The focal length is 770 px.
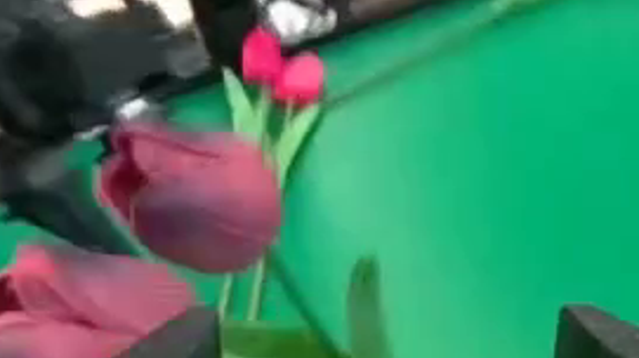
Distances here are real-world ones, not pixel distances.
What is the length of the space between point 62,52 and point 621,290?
0.36 m

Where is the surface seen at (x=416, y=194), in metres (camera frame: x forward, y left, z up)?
(0.555, -0.069, -0.011)

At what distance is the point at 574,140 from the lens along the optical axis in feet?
1.85

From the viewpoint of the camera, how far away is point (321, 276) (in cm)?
52.2

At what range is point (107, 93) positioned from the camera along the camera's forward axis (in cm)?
34.1

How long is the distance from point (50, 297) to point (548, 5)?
601 mm

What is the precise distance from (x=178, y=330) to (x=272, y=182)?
94 mm

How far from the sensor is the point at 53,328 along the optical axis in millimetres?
144

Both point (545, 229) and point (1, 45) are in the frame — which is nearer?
point (1, 45)

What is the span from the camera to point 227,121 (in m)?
0.63

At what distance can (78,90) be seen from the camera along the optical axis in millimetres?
333

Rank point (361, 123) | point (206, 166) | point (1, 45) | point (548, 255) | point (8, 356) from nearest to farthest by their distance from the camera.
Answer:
point (8, 356) → point (206, 166) → point (1, 45) → point (548, 255) → point (361, 123)

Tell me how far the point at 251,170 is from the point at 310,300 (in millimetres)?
339

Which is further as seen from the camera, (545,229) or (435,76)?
(435,76)

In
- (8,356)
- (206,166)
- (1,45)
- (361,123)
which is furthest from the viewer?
(361,123)

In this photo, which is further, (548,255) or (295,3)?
(295,3)

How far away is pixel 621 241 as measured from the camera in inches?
19.80

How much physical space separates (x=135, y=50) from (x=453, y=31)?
1.233ft

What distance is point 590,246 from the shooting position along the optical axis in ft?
1.65

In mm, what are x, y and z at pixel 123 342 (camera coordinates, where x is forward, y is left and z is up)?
(145, 37, -31)

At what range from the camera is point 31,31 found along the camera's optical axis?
337 millimetres

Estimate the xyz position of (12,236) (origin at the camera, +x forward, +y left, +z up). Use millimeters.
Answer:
(589, 237, -45)

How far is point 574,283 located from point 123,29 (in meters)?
0.32
